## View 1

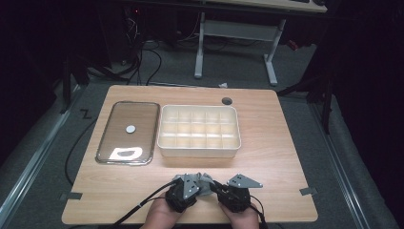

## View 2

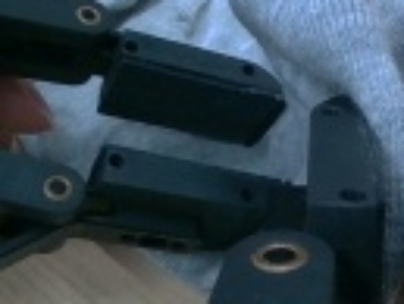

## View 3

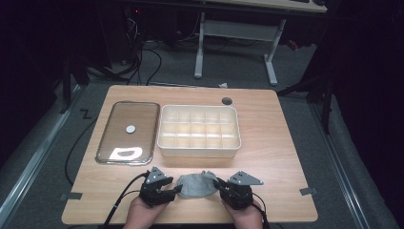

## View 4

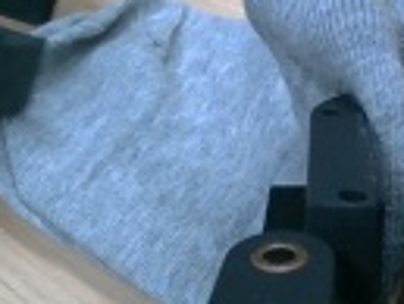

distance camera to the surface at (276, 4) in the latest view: 11.4 centimetres.
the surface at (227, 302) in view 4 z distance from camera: 6.4 centimetres.
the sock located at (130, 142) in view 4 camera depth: 18.6 centimetres.
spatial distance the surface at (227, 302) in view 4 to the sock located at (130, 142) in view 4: 12.5 centimetres.
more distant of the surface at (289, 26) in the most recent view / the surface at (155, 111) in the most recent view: The surface at (155, 111) in the most recent view.
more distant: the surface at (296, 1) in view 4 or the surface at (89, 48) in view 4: The surface at (89, 48) in view 4.
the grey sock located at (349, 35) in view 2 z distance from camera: 10.0 centimetres.
